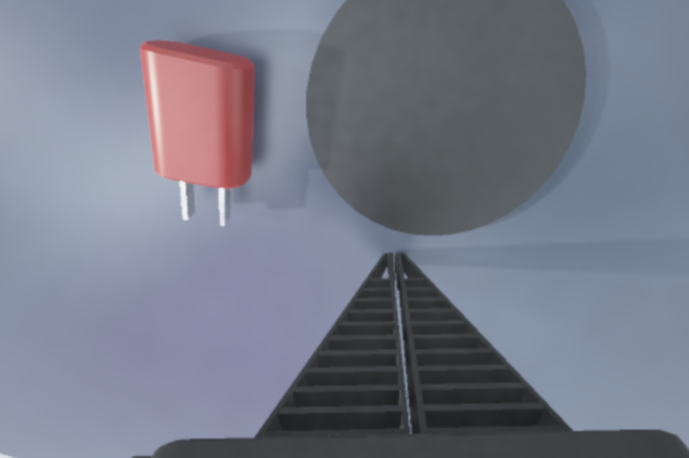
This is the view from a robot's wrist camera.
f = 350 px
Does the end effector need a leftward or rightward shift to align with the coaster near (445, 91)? Right
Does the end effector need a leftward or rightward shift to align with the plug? Left
